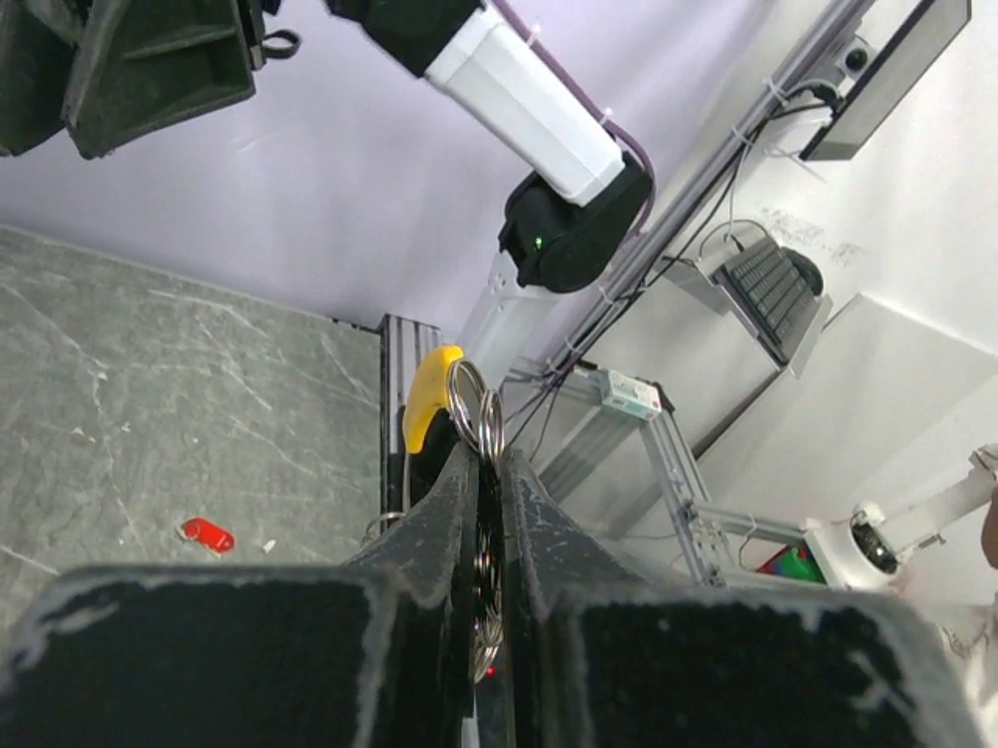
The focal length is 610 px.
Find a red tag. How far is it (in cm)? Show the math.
Pixel: (198, 530)
Endpoints: (184, 523), (233, 547)
Span in the image = sqrt((233 - 184)**2 + (547 - 523)**2) = 55 px
True span ~ 5.3 cm
Depth = focal length * true span / span in the image = 610 * 5.3 / 55 = 58.8 cm
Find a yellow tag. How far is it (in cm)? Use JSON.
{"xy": [428, 393], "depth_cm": 19.7}
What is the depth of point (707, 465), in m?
1.689
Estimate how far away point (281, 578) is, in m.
0.035
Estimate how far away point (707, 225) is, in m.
0.871
